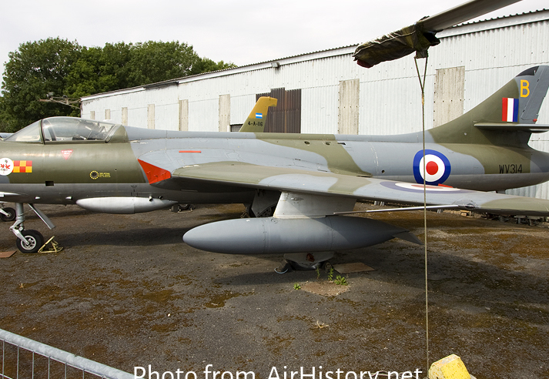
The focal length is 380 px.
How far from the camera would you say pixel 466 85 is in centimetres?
1237

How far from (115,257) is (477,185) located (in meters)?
8.24

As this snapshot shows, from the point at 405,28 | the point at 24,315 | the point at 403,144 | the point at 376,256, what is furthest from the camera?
the point at 403,144

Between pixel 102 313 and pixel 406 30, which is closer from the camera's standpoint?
pixel 406 30

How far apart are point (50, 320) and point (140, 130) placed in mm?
4631

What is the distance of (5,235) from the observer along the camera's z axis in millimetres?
9278

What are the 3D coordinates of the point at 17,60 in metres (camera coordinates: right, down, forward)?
(-35.19, -17.71, 50.92)

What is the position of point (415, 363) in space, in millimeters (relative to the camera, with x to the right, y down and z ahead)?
(1417, 1746, 3849)

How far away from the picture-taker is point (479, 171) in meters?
8.79

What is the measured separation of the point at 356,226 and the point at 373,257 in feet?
5.96

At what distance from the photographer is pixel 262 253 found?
224 inches

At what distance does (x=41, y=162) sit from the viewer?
749 centimetres

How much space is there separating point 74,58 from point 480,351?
61095 mm

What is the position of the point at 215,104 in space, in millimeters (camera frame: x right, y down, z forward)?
(-3237, -4734, 20615)

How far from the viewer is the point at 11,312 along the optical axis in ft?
16.5

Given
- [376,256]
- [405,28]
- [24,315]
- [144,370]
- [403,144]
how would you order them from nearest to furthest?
1. [405,28]
2. [144,370]
3. [24,315]
4. [376,256]
5. [403,144]

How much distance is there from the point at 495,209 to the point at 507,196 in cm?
62

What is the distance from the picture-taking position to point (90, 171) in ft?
24.9

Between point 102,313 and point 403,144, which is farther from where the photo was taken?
point 403,144

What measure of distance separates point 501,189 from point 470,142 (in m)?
1.55

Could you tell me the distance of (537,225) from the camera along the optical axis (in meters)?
11.2

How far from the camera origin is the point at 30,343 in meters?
1.98
